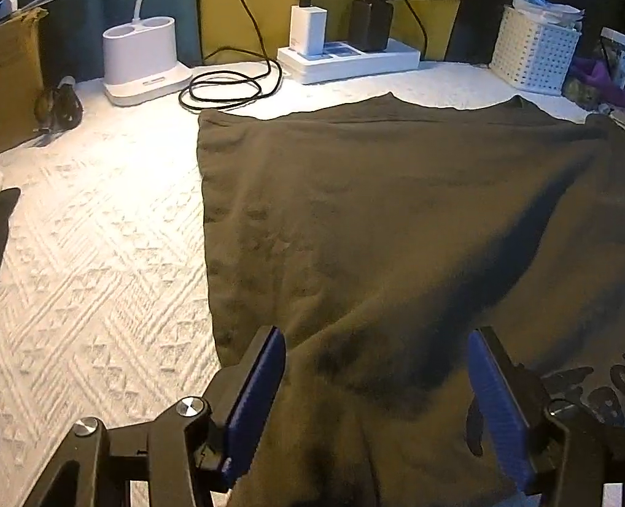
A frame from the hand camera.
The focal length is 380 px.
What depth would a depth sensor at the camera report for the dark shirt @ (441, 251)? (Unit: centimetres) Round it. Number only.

22

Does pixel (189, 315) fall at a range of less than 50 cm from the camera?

yes

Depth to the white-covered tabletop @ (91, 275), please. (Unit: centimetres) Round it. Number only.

21

